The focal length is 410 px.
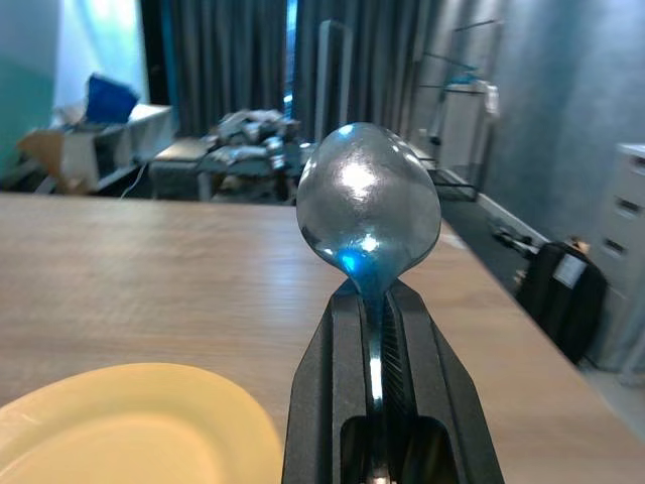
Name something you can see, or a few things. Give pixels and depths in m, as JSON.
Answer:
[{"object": "spoon", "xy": [368, 207], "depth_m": 0.118}]

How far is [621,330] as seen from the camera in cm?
126.2

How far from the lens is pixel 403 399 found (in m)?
0.070

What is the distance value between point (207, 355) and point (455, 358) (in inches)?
11.71

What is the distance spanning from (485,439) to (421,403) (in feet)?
0.036

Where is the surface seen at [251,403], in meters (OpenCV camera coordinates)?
(-0.047, 0.112, 0.273)

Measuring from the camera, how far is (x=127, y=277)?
46.0 cm

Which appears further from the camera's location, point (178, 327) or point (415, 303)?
point (178, 327)

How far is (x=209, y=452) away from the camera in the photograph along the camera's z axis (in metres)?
0.246

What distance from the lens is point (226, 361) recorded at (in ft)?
1.085

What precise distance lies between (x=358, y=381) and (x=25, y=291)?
18.53 inches

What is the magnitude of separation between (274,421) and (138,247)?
35.9cm

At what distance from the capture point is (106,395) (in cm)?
28.4

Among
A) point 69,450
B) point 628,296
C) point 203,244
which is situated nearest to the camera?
point 69,450

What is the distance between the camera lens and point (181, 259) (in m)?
0.512

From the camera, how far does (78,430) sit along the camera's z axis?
0.852 feet

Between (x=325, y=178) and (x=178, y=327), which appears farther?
(x=178, y=327)

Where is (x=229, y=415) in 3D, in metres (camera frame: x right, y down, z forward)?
(-0.061, 0.118, 0.268)
